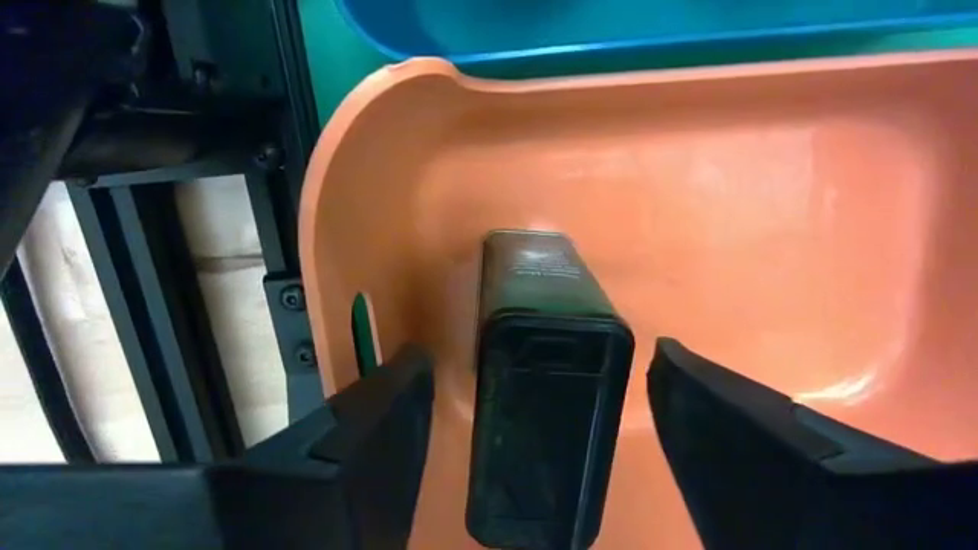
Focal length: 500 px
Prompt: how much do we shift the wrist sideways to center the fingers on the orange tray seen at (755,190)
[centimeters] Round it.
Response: 8 centimeters to the right

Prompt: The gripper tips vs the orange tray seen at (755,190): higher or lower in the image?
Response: lower

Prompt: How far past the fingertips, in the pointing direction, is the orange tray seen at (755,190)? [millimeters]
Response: 75 millimeters

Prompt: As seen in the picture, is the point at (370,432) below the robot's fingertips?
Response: yes

